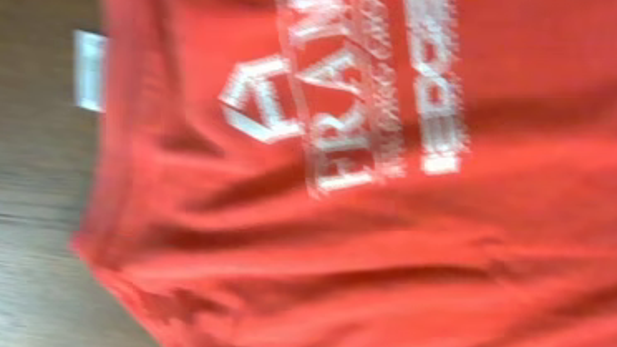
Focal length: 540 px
small white neck tag position in the image:
x=93, y=70
